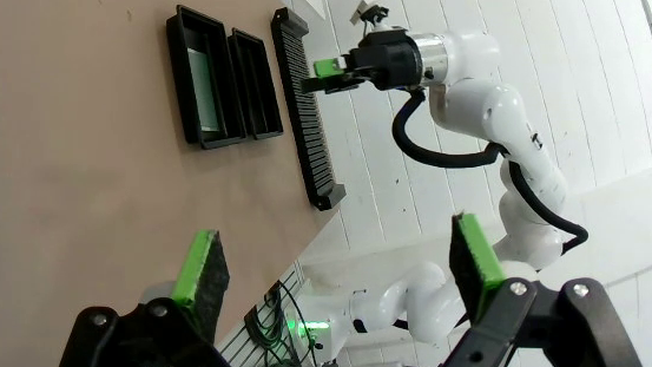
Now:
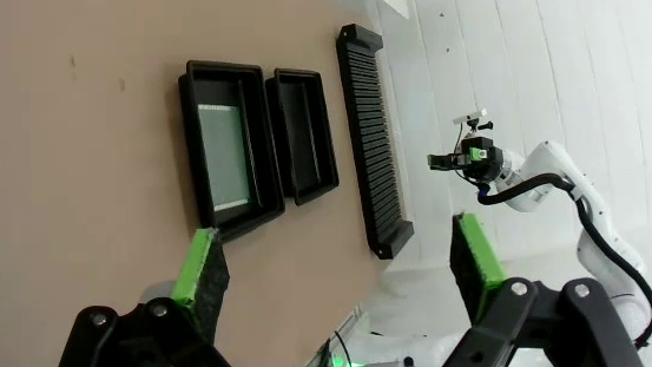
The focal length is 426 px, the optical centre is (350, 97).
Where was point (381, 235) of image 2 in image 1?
[319, 189]
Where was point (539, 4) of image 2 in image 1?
[444, 3]
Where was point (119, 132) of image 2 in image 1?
[129, 52]
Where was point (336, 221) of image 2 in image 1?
[282, 170]
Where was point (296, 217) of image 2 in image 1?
[252, 156]
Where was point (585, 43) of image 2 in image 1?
[488, 36]
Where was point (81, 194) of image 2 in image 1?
[104, 91]
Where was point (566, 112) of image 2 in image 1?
hidden
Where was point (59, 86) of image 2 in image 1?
[89, 7]
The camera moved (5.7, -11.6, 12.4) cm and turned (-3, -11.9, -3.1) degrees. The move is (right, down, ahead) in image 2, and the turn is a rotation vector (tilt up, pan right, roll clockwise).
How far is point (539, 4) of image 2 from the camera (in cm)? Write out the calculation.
Match in image 1: (444, 3)
Lens distortion: too large to triangulate
Estimated depth ~ 178.8 cm
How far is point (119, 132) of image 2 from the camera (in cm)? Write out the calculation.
Match in image 1: (129, 52)
Lens distortion: too large to triangulate
Estimated depth ~ 34.0 cm
